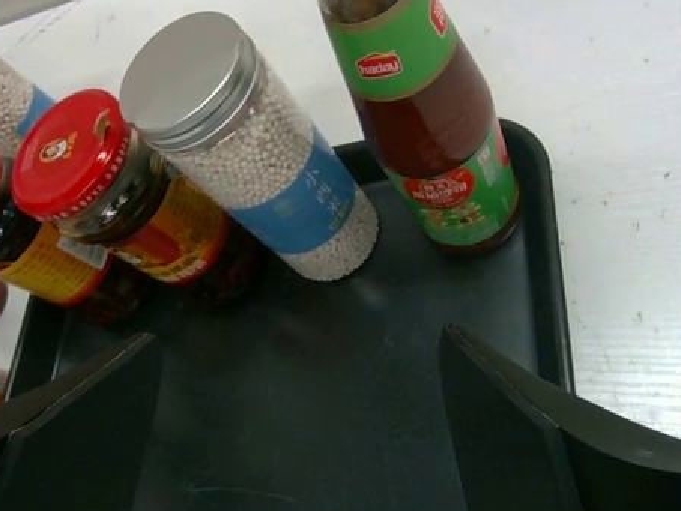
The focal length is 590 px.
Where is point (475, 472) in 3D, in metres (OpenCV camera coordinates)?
(0.027, 0.043, 0.118)

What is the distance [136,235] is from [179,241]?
0.025 m

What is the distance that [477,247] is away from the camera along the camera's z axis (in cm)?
29.7

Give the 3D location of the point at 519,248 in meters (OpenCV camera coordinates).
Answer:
(0.090, -0.003, 0.301)

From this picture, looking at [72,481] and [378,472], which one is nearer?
[72,481]

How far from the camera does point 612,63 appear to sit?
12.78 inches

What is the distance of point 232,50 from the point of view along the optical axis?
217 millimetres

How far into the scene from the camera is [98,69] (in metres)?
0.526

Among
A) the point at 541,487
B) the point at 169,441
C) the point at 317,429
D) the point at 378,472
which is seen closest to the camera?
the point at 541,487

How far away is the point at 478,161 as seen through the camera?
0.242m

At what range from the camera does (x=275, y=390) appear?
32.2 centimetres

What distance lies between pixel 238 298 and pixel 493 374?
26.5 centimetres

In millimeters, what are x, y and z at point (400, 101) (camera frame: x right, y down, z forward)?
(21, -53, 206)

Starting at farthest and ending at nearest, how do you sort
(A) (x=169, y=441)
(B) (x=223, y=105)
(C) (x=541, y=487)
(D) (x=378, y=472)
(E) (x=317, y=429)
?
(A) (x=169, y=441), (E) (x=317, y=429), (D) (x=378, y=472), (B) (x=223, y=105), (C) (x=541, y=487)

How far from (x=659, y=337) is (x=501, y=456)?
194 millimetres

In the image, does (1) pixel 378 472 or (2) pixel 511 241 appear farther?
(2) pixel 511 241

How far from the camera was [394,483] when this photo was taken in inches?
10.89

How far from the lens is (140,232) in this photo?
279 mm

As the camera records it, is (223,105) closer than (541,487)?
No

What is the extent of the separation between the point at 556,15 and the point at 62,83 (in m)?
0.431

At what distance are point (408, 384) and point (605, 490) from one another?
9.15 inches

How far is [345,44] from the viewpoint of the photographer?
0.192m

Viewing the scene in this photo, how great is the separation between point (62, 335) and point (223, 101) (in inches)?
10.54
